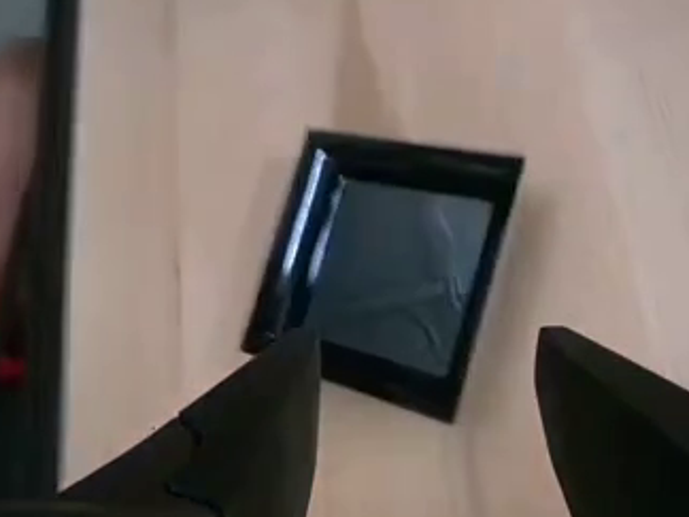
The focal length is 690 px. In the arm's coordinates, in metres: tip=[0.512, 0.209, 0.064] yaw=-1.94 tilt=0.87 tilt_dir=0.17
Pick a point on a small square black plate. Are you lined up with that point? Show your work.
Small square black plate: at (392, 277)
Spot straight below the gripper: (550, 393)
Offset right in the image ~ -0.034 m
Offset up in the image ~ 0.031 m
Image right, in the arm's axes = (cos(yaw), sin(yaw)) = (cos(-1.94), sin(-1.94)) = (-0.361, -0.933)
Image up, in the arm's axes = (-sin(yaw), cos(yaw)) = (0.933, -0.361)
Move = offset right * image right + offset up * image up = -0.034 * (-0.361, -0.933) + 0.031 * (0.933, -0.361) = (0.041, 0.021) m
Target = tip + move = (0.512, 0.209) + (0.041, 0.021) = (0.553, 0.230) m
Length of the move = sqrt(0.041**2 + 0.021**2) = 0.046 m
Lined up (within 0.02 m)? 0.046 >= 0.02, so no
